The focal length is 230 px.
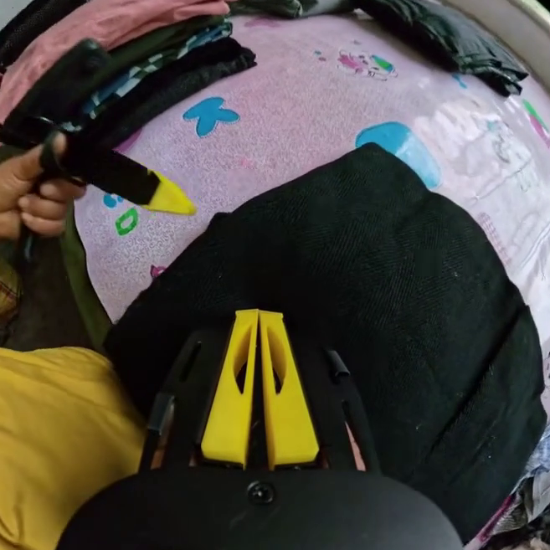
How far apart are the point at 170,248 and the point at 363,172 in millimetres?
352

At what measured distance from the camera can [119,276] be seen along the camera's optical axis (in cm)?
38.7

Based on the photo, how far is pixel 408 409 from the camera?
234mm

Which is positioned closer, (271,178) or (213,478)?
(213,478)

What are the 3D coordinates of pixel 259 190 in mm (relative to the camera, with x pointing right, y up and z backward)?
(-28, 159, -428)

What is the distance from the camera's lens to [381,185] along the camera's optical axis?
0.34 m

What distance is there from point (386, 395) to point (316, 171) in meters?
0.31

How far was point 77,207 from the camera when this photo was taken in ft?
1.41

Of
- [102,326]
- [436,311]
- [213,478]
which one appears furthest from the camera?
[102,326]

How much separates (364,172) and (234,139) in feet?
0.92

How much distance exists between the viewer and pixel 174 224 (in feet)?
1.35

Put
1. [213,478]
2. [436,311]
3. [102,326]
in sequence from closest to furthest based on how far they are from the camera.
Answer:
[213,478], [436,311], [102,326]

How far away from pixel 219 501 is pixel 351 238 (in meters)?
0.28

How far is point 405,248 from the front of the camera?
0.953ft

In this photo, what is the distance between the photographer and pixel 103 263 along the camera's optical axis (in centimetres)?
39.5

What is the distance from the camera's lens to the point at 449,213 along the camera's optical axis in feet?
1.05

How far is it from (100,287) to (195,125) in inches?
16.25

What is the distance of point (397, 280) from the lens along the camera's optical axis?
273mm

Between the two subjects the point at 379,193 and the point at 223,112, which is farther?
the point at 223,112

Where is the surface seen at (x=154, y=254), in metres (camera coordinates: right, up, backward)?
(-0.221, 0.044, -0.398)

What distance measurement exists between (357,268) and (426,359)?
14.2 cm

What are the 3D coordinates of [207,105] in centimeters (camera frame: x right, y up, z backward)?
(-15.4, 42.1, -48.7)

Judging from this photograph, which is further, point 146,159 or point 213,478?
point 146,159
